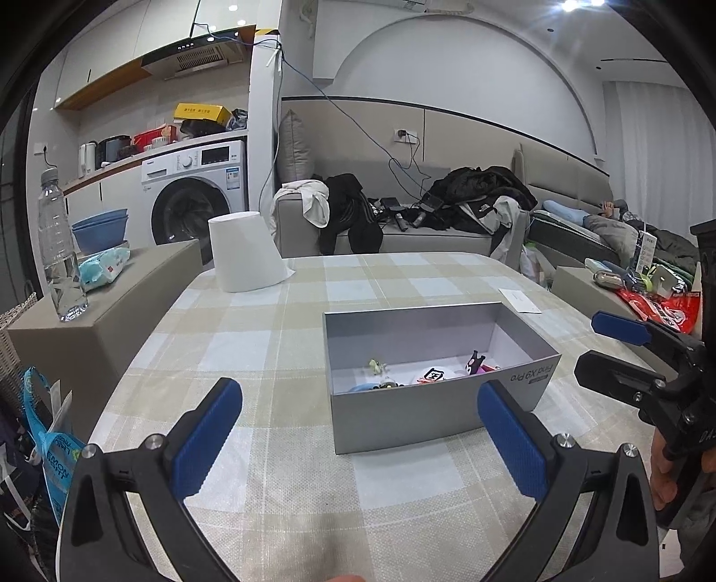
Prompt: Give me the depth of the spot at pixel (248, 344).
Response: 294 millimetres

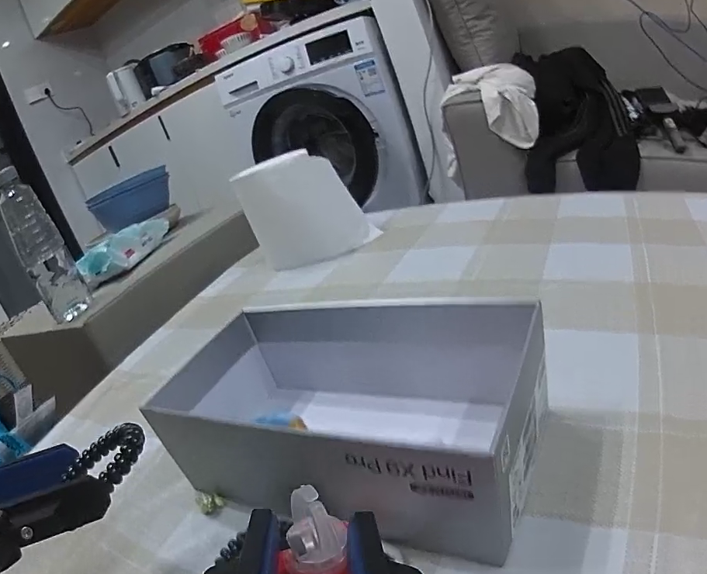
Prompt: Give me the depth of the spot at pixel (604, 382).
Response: 234 millimetres

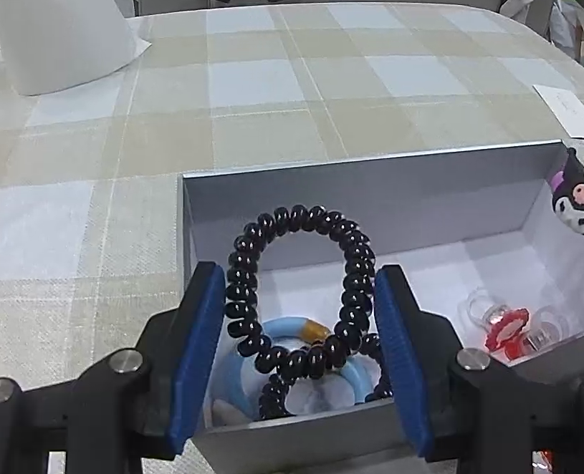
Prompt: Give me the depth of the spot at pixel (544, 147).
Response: 185 millimetres

